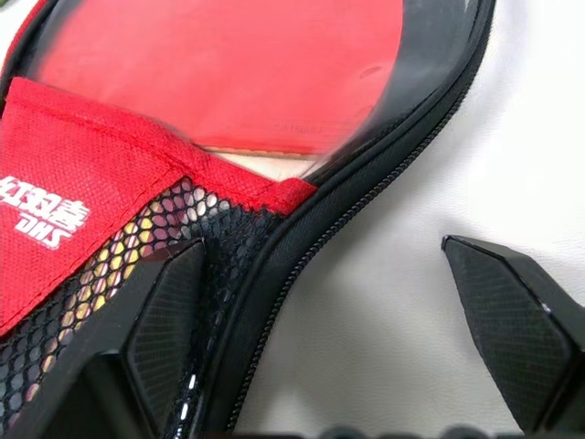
the surface at (429, 202) distance from viewpoint: 114 millimetres.
the surface at (343, 285) distance from viewpoint: 108 millimetres.
the surface at (450, 319) distance from viewpoint: 101 millimetres.
the surface at (150, 175) distance from viewpoint: 114 millimetres.
the surface at (429, 238) distance from viewpoint: 110 millimetres.
the surface at (371, 97) distance from viewpoint: 116 millimetres.
